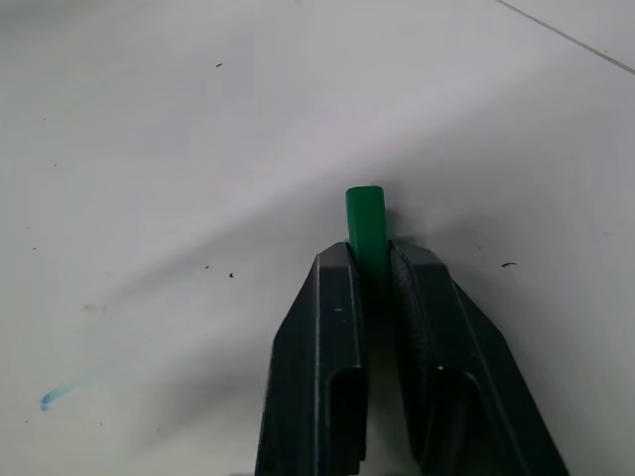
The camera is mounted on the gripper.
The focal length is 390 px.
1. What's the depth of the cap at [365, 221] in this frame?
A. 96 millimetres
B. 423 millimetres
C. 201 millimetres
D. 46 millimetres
A
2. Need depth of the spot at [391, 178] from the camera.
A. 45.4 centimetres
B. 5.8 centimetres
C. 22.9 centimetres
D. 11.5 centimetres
D
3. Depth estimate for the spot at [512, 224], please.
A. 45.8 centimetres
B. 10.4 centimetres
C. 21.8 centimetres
B
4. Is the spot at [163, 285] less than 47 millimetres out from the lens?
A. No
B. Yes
A
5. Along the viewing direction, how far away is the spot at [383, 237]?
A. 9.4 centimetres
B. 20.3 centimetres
A
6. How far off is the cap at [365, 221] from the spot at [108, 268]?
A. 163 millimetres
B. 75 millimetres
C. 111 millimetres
B
